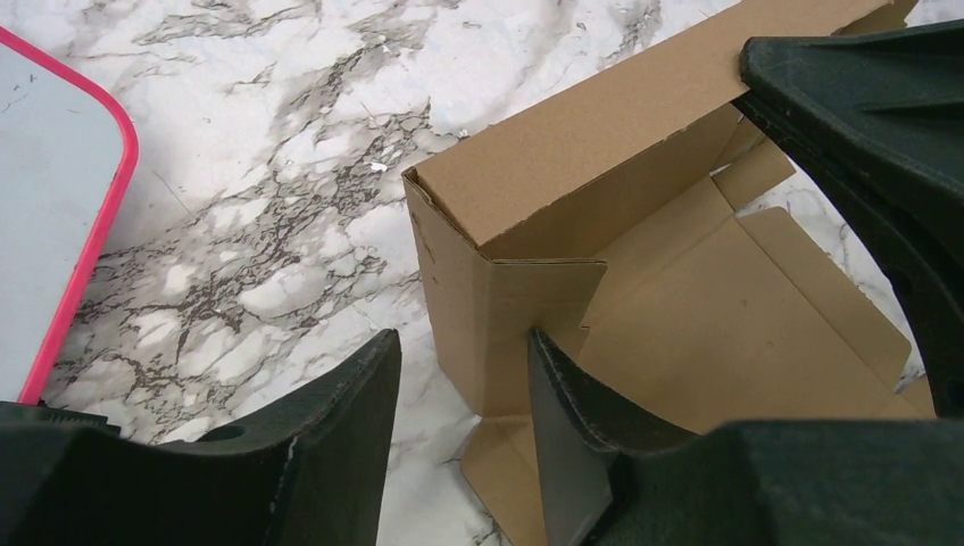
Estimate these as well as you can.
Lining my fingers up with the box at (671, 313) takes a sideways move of 10.7 centimetres right.
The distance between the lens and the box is 26.4 centimetres.
